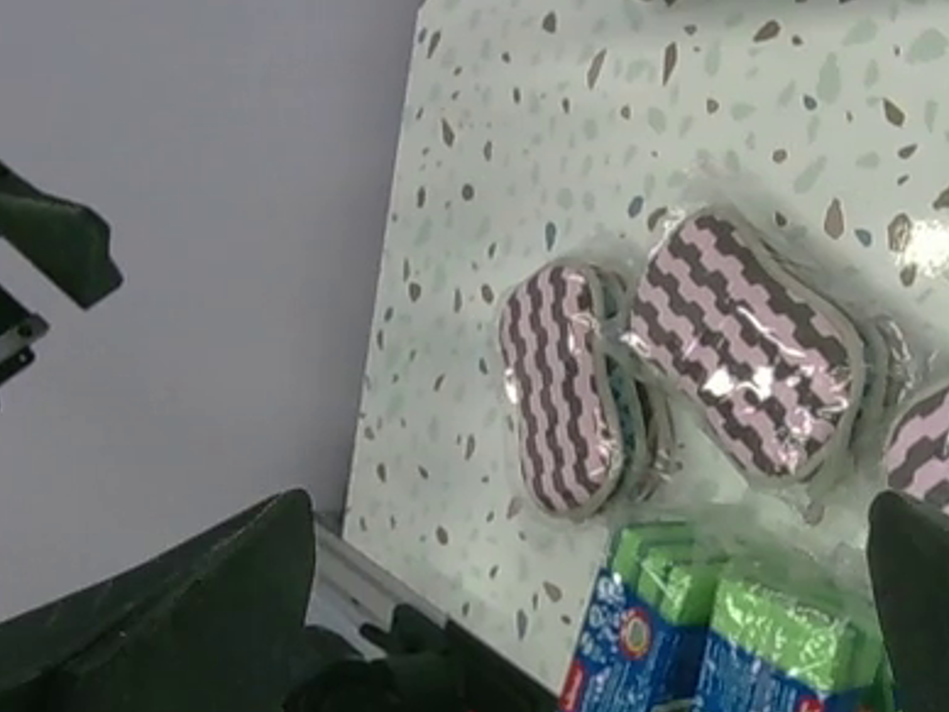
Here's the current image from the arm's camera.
To reach the striped sponges @ x=749, y=341, the hand has to go right.
From the lens, the striped sponges @ x=749, y=341 is about 45.8 cm away.
